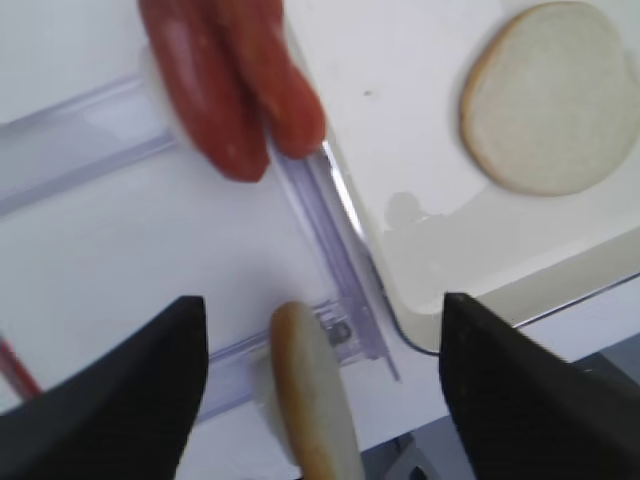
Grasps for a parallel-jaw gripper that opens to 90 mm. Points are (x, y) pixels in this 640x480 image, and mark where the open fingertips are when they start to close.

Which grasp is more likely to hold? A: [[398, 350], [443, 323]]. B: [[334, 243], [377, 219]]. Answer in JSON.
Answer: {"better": "B", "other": "off_balance"}

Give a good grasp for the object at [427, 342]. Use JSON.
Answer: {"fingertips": [[340, 264], [387, 234]]}

